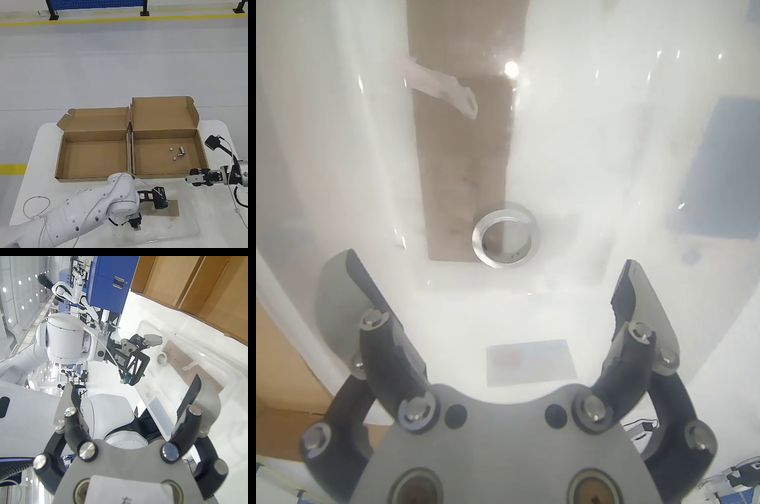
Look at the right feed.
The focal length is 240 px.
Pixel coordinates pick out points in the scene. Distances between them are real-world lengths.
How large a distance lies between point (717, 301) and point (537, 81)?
0.261m

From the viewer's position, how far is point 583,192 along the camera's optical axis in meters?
0.168

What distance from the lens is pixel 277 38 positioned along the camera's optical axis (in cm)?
11.5

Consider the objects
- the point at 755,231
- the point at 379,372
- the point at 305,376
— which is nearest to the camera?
the point at 379,372

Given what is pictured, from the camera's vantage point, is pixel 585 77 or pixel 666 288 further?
pixel 666 288

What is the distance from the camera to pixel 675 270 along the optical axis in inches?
8.00

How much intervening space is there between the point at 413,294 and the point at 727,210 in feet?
0.888

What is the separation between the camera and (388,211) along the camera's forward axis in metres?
0.172

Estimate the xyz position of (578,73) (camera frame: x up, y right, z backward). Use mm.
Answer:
(102, 41, -131)

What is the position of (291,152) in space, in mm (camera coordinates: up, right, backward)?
(66, -143, -148)

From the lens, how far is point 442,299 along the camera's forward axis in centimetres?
22.0

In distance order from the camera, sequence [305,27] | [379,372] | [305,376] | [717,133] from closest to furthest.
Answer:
[379,372] → [305,27] → [717,133] → [305,376]

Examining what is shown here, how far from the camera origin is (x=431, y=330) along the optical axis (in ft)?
0.791

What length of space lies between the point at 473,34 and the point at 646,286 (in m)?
0.154

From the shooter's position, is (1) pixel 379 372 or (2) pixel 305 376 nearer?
(1) pixel 379 372

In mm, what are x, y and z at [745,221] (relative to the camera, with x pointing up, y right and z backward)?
(25, 191, -178)

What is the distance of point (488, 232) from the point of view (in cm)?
18.2

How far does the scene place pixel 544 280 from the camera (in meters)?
0.209

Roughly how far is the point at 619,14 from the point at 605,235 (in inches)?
5.30

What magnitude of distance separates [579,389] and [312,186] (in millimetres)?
203

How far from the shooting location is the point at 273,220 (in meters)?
0.147

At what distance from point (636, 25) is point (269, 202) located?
241mm

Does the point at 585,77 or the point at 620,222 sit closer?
the point at 585,77
